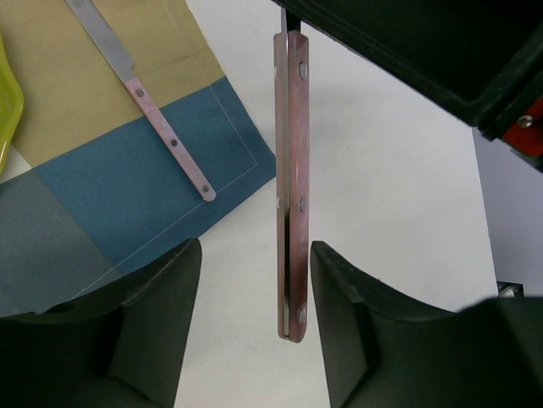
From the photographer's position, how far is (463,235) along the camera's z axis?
0.532 metres

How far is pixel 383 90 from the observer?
0.437 meters

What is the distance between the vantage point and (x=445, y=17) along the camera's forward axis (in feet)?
0.244

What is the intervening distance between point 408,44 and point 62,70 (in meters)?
0.246

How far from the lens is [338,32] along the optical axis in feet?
0.288

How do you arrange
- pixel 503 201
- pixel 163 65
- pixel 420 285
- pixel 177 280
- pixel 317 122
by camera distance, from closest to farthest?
1. pixel 177 280
2. pixel 163 65
3. pixel 317 122
4. pixel 420 285
5. pixel 503 201

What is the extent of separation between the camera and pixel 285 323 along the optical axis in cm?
12.7

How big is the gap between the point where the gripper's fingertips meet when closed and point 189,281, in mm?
33

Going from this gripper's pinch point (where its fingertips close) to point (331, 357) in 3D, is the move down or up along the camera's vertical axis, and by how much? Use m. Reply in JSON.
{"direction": "down", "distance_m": 0.031}

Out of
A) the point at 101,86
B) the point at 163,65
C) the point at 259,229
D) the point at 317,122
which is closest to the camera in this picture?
the point at 101,86

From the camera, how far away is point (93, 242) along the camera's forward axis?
0.788 feet

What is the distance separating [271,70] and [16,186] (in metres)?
0.244

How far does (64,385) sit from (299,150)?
95 mm

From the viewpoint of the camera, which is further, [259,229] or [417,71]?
[259,229]

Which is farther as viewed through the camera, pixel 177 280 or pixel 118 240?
pixel 118 240

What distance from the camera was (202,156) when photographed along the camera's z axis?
0.290 m

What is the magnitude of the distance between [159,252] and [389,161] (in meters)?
0.315

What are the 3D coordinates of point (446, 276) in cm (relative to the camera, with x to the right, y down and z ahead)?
(27.1, 10.2, 49.8)

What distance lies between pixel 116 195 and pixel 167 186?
0.040 metres

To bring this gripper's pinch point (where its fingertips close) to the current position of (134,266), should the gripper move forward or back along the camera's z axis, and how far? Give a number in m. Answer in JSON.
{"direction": "forward", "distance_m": 0.105}

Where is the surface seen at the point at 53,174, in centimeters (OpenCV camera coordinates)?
(-14.9, -2.4, 22.9)

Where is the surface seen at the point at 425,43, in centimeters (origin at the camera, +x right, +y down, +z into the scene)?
(3.7, -3.8, 7.6)

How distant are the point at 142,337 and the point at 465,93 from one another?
0.311ft

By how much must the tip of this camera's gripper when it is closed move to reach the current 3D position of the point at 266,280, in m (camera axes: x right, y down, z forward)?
(0.004, 0.052, 0.172)

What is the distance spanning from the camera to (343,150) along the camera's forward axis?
38.9cm

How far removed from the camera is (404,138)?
458 mm

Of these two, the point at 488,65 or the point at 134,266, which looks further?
the point at 134,266
